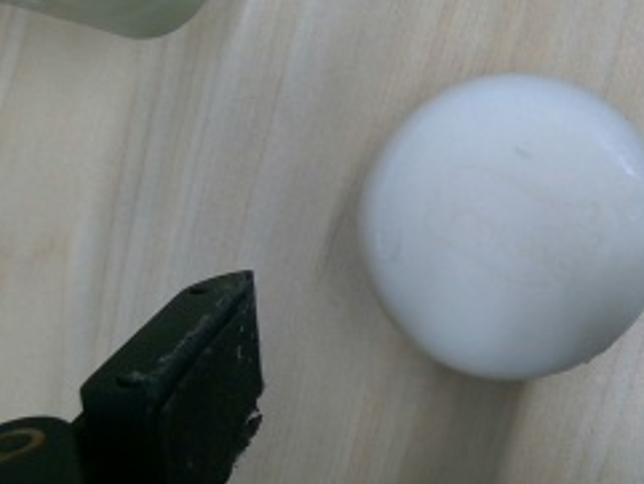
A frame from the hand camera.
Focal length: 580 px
Point (626, 220) to point (388, 365), how far in m? Round it. -> 0.07 metres
Please report the distance between the lens and point (332, 322). In m, please. Round it. -> 0.16 metres
Looking at this photo, would you say point (271, 378) is nearer to the camera than the white ball at (514, 225)? Write 1 for yes and 0 for no. (Use skip if it's out of view.) -> 0
